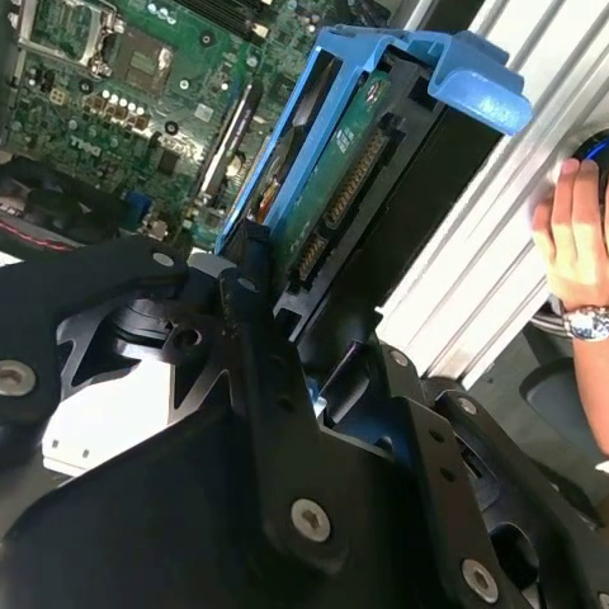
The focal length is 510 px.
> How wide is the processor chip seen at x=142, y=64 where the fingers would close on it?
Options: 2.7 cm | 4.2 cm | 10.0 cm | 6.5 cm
4.2 cm
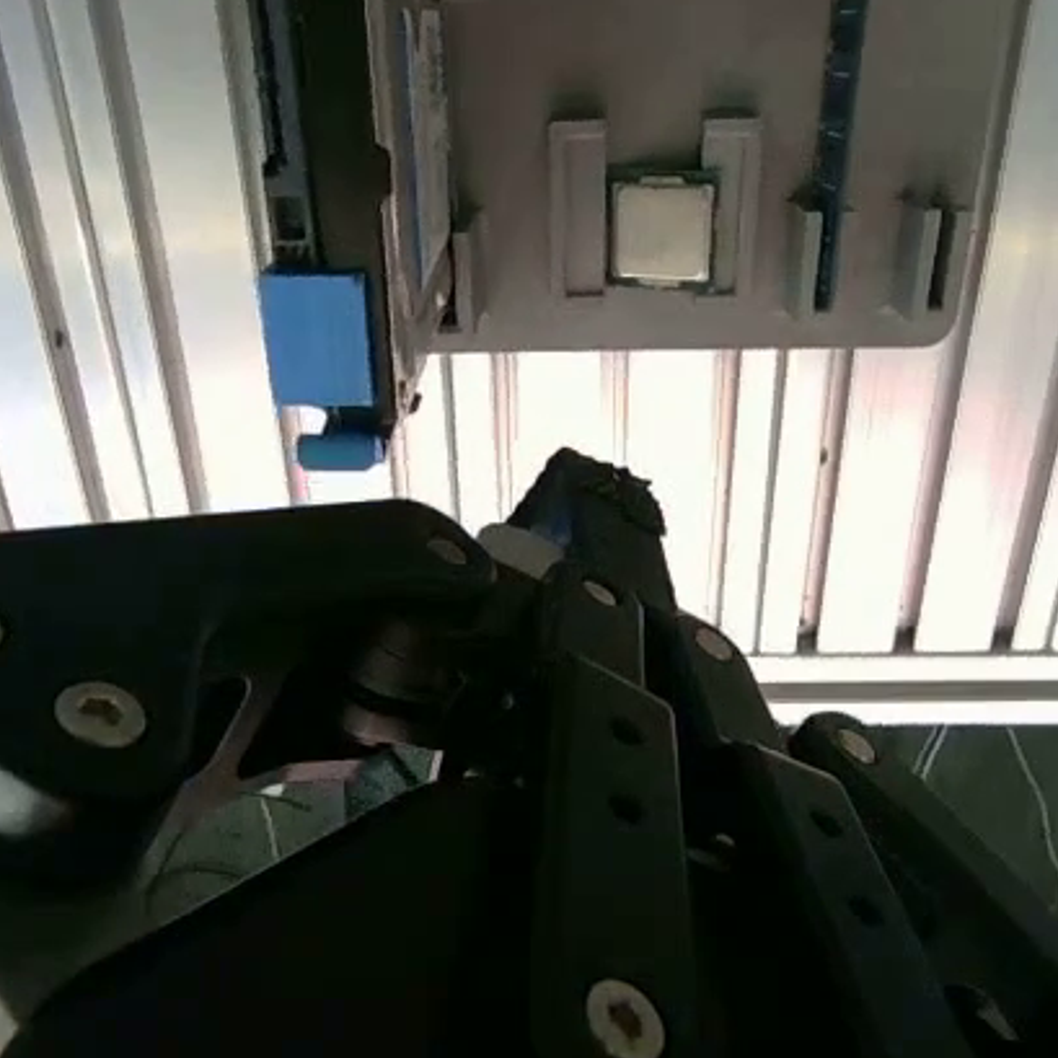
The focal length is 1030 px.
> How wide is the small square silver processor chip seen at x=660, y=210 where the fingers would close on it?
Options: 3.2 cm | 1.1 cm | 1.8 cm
3.2 cm
